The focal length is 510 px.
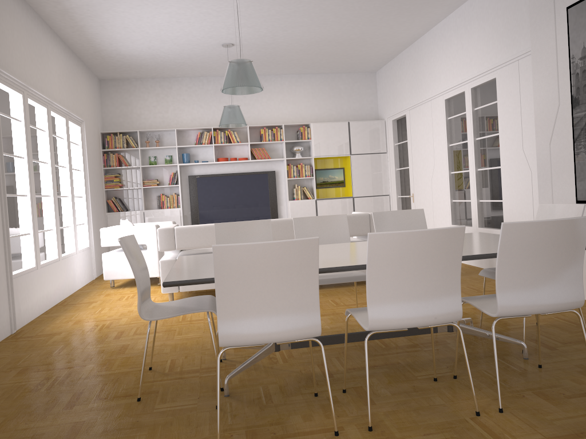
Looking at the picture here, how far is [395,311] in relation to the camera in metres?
2.38

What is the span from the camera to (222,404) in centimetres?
277

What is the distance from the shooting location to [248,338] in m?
2.27

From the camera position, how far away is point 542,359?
10.3ft

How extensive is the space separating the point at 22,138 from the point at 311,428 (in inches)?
181

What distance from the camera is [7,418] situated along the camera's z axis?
2.77 m

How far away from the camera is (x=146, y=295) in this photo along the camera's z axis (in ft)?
10.9

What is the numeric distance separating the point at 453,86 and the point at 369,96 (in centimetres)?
335

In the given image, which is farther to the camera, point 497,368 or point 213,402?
point 213,402

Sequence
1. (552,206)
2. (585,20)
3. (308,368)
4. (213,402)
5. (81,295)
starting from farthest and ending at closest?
(81,295), (585,20), (552,206), (308,368), (213,402)

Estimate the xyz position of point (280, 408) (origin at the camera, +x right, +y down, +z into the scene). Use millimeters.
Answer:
(-65, 1054, 2676)

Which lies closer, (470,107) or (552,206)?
(552,206)

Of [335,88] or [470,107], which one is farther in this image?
[335,88]

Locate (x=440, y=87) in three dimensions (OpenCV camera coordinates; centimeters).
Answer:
(219, -180, 751)

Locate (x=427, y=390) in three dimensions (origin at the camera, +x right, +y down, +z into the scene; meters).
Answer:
(0.74, 1.00, 2.79)

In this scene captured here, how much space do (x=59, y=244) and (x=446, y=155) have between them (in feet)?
17.9

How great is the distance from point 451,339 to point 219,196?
663cm

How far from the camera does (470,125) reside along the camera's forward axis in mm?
6749

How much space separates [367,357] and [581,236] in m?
1.21

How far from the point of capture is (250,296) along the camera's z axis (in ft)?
7.45

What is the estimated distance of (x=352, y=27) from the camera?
736 cm

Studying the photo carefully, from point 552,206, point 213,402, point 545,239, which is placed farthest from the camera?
point 552,206

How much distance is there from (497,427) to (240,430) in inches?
47.1
